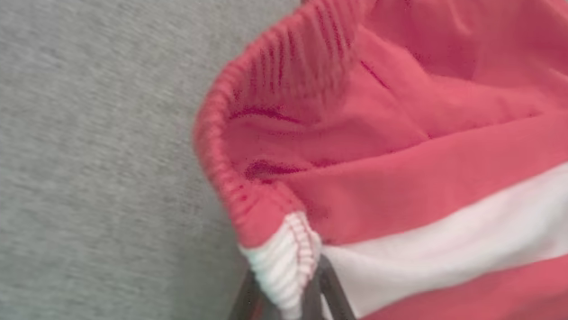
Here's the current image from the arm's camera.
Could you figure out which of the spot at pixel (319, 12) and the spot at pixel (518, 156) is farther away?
the spot at pixel (518, 156)
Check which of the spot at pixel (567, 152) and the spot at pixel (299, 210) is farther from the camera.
the spot at pixel (567, 152)
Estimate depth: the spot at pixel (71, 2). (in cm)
12.5 cm
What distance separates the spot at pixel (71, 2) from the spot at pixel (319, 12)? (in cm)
7.1 cm
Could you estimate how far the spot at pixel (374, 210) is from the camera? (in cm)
10.6 cm
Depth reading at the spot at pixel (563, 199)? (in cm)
12.8 cm
